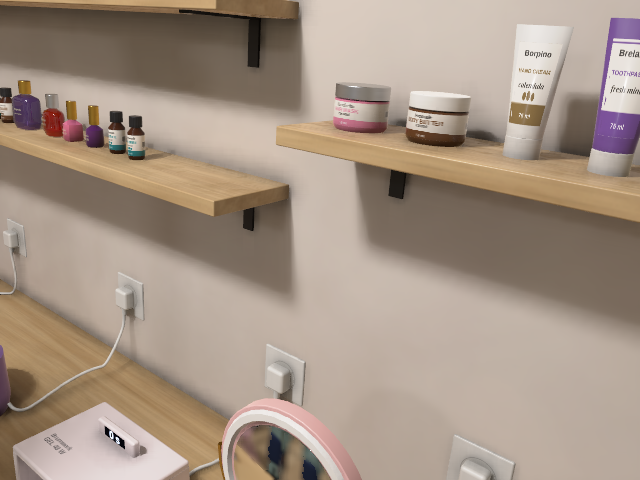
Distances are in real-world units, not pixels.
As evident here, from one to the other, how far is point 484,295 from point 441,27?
1.043 ft

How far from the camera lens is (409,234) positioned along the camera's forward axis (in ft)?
2.432

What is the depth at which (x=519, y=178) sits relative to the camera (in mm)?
487

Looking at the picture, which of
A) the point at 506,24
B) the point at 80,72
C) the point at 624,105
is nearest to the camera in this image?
the point at 624,105

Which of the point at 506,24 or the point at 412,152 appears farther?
the point at 506,24

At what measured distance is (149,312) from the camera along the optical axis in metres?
1.156

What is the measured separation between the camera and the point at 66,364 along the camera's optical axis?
1.198 metres

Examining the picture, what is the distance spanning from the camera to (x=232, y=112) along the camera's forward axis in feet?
2.919

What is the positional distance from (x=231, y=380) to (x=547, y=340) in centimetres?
58.4

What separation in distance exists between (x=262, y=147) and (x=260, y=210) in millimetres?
99

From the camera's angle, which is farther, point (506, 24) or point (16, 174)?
point (16, 174)

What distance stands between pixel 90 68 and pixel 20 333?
626 millimetres

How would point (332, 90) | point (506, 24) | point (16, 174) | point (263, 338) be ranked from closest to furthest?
point (506, 24) < point (332, 90) < point (263, 338) < point (16, 174)

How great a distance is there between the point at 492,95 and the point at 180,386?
32.54 inches

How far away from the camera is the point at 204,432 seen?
3.362 feet

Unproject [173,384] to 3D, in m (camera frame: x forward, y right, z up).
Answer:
(1.159, -0.296, -0.292)

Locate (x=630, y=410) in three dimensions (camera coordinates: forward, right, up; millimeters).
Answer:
(619, 335, -184)

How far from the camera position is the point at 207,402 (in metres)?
1.100

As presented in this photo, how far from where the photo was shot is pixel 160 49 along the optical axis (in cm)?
96.1

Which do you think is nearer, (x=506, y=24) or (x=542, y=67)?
(x=542, y=67)

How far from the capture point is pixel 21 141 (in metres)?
1.016

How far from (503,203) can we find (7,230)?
1.266m

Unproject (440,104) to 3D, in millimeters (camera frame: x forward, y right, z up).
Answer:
(567, 119, 134)
